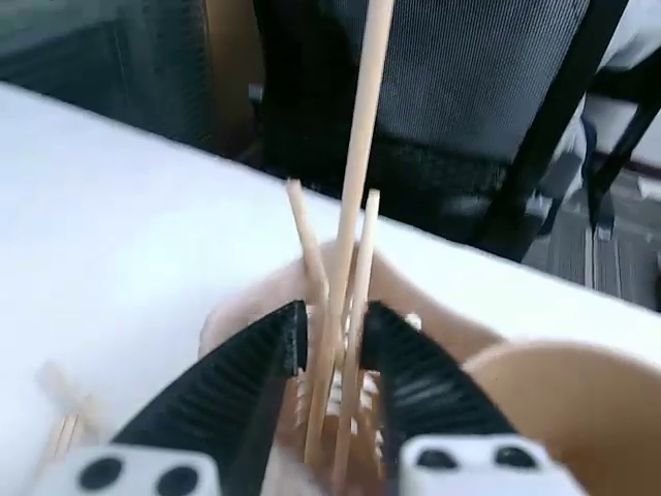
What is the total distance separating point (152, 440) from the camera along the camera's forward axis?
81 millimetres

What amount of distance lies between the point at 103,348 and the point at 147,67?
80.2 cm

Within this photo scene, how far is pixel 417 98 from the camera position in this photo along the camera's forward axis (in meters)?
0.609

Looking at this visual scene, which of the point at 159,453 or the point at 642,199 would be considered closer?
the point at 159,453

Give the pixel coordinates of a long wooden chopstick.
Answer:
[357, 176]

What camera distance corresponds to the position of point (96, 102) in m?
0.841

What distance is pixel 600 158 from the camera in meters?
1.777

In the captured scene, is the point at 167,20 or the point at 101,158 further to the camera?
the point at 167,20

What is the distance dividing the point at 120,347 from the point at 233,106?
0.943 metres

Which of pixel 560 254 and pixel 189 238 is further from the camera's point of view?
pixel 560 254

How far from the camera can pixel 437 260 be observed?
392mm

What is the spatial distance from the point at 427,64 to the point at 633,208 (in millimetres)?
1462

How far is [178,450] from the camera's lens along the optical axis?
0.079m

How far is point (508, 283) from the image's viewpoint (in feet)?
1.256

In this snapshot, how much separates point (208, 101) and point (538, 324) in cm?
97.3

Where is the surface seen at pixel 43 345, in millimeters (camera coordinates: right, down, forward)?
(-185, 61, 293)

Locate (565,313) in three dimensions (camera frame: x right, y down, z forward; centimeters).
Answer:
(17.7, 5.1, 36.6)

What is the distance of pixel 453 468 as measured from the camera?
0.074 meters
